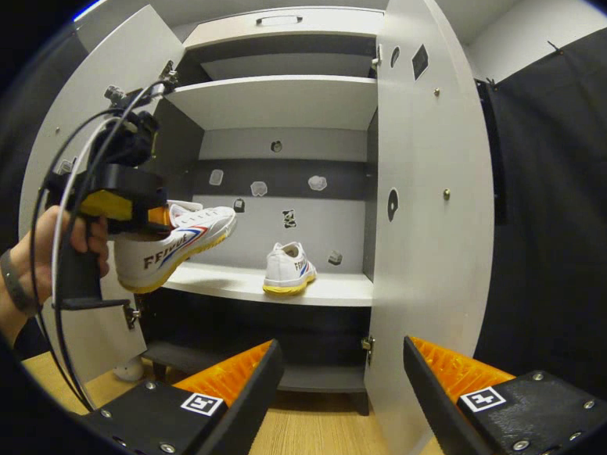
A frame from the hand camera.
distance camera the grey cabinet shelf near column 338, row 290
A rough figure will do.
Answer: 0.44 meters
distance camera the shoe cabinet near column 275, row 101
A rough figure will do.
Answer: 0.53 meters
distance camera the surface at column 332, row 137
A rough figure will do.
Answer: 0.67 meters
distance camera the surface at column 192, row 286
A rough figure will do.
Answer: 0.41 meters
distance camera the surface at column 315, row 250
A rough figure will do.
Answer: 0.67 meters
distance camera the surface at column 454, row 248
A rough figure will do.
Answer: 0.14 meters
